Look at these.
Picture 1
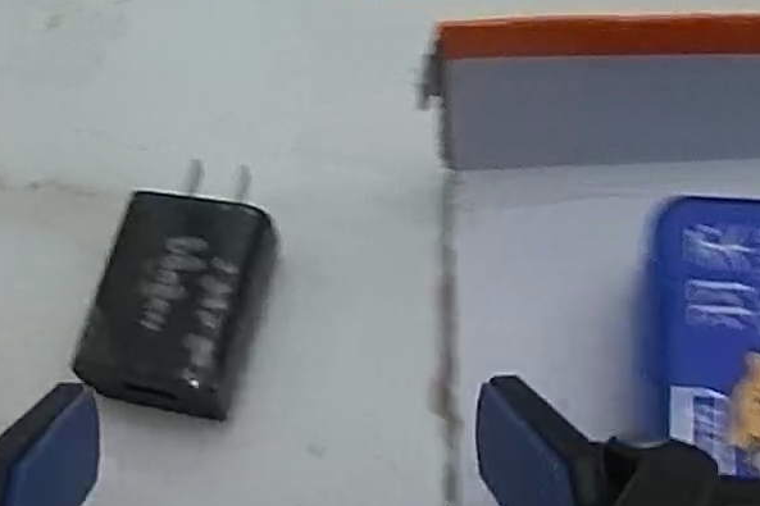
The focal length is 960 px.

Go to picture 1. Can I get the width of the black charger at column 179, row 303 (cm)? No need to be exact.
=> 4cm.
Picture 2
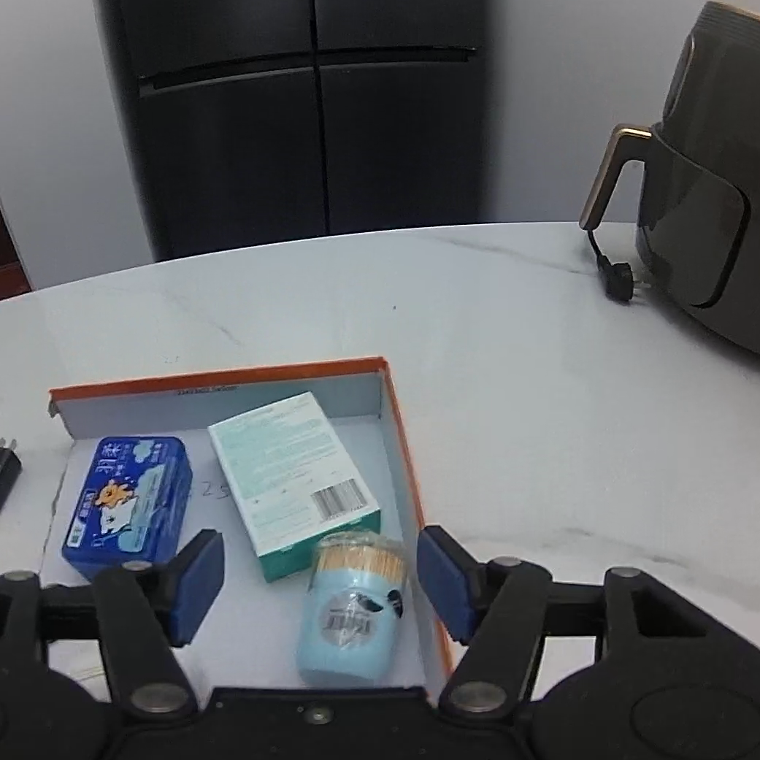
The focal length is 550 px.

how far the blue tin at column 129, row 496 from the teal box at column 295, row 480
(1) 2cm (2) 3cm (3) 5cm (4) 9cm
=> 4
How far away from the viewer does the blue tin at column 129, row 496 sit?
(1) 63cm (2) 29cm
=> 2
